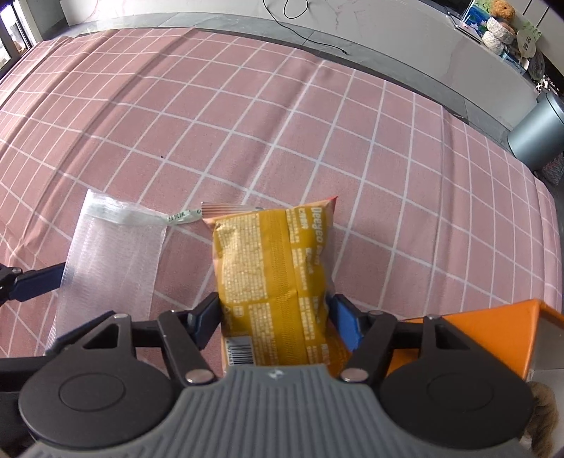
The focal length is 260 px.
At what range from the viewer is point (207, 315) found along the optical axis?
0.103 m

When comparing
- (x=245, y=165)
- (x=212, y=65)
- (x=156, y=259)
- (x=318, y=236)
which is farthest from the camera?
(x=212, y=65)

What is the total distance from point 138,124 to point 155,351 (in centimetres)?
19.3

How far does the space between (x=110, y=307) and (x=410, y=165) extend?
265mm

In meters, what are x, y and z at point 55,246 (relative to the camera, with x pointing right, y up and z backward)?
(-0.186, -0.006, -0.161)

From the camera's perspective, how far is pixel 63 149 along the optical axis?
0.189 m

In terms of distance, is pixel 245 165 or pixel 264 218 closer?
pixel 264 218

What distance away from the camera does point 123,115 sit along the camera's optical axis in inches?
8.03

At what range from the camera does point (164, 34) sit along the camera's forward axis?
25.8 cm

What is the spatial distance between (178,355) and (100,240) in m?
0.152

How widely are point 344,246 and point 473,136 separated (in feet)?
0.763

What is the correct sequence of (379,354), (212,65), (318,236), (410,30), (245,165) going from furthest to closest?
(410,30)
(212,65)
(245,165)
(318,236)
(379,354)

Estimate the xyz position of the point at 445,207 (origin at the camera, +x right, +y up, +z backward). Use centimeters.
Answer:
(14.4, 2.7, -19.5)

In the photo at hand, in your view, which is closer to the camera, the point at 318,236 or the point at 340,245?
the point at 318,236

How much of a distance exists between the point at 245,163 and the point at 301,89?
105mm

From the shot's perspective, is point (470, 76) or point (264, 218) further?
point (470, 76)

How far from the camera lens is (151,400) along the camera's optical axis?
48 mm

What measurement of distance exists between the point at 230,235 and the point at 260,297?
0.033 m

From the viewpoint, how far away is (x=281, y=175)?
0.632 ft

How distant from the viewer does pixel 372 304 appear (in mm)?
166

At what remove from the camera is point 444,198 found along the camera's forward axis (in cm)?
19.8

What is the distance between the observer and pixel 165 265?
16.6 cm

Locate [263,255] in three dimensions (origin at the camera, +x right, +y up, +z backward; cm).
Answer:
(-0.7, -0.8, -12.1)
